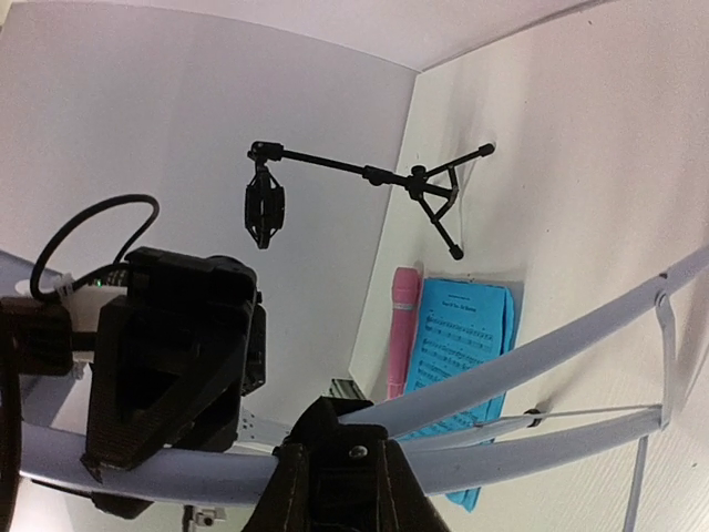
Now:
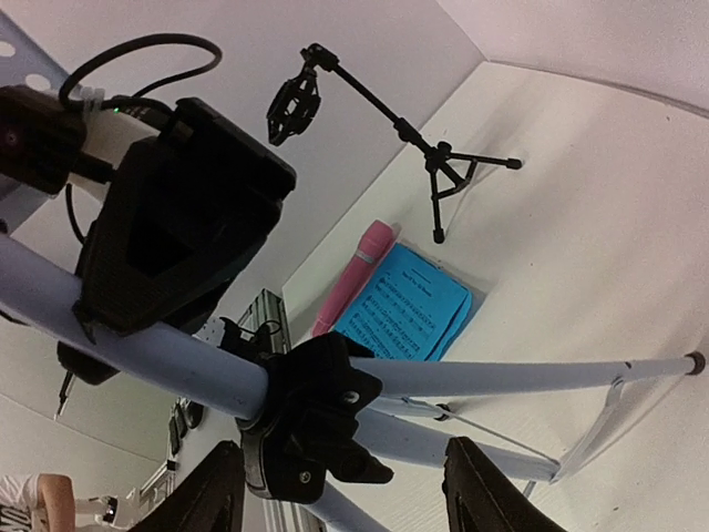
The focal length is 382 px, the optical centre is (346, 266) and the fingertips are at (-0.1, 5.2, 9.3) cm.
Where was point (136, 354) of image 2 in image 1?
[149, 481]
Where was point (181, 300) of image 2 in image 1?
[178, 423]
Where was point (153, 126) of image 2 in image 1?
[122, 285]
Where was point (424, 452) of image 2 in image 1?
[486, 471]
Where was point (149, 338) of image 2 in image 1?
[158, 465]
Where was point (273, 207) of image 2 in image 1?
[239, 311]
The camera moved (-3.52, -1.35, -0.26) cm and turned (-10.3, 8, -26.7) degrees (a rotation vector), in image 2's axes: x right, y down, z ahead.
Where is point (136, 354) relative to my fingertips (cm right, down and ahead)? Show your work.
Match in image 1: (149, 481)
Lens distortion: too large to triangulate
Depth by eye ≈ 9.1 cm
Right of the camera ≈ -5.7 cm
Down from the camera ≈ 2.4 cm
From the fingertips = (right, down, depth) - fingertips = (-5.7, 2.4, 9.1) - (-0.1, 5.2, 9.3) = (-5.6, -2.8, -0.2) cm
Between the fingers? no
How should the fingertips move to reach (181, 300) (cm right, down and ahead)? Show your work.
Match in image 1: (178, 423)
Lens distortion: too large to triangulate
Depth by eye ≈ 10.7 cm
Right of the camera ≈ -5.0 cm
Down from the camera ≈ 1.0 cm
From the fingertips = (right, down, depth) - fingertips = (-5.0, 1.0, 10.7) - (-0.1, 5.2, 9.3) = (-4.9, -4.2, 1.4) cm
Between the fingers? no
